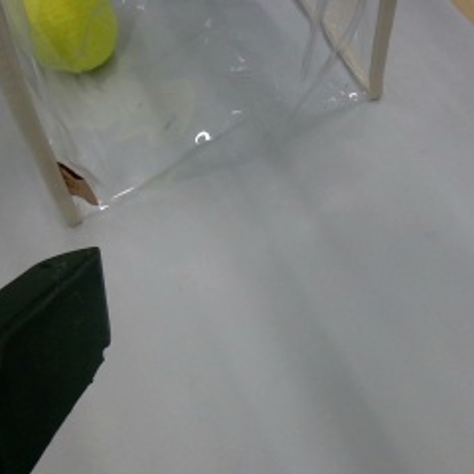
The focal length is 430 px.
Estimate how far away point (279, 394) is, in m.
0.236
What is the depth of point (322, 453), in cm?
22.4
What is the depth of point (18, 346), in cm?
6.0
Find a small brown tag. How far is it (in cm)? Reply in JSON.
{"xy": [79, 188], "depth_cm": 24.5}
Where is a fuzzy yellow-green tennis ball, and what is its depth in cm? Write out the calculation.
Pixel: (74, 24)
Edges: (32, 36), (115, 36)
Apparent size = 115 - 32 = 83 px
Actual size ≈ 5.5 cm
Depth = focal length · actual size / apparent size = 430 · 5.5 / 83 = 28.5 cm
